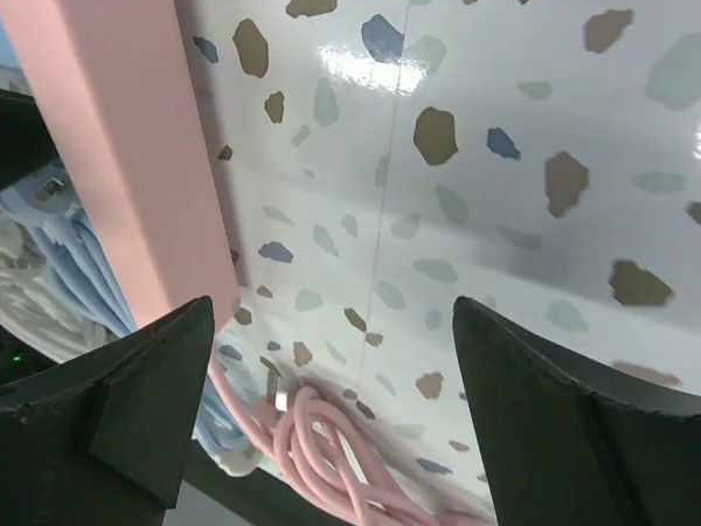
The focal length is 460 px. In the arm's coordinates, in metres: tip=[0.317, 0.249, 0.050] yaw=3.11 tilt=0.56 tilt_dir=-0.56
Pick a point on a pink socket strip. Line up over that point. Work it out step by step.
Pink socket strip: pixel (91, 30)
Going straight down, the gripper lands at: (383, 245)
Gap right in the image ≈ -0.072 m
Gap up in the image ≈ 0.079 m
Image right, in the arm's axes = (cos(yaw), sin(yaw)) = (cos(3.11), sin(3.11)) = (-1.000, 0.032)
Image up, in the arm's axes = (-sin(yaw), cos(yaw)) = (-0.032, -1.000)
Move = gap right · image right + gap up · image up = -0.072 · (-1.000, 0.032) + 0.079 · (-0.032, -1.000) = (0.069, -0.081) m
New position = tip + move = (0.317, 0.249) + (0.069, -0.081) = (0.386, 0.168) m
Length of the move = √(0.069² + (-0.081)²) = 0.106 m
Lined up to begin with (within 0.02 m)? 0.106 ≥ 0.02, so no
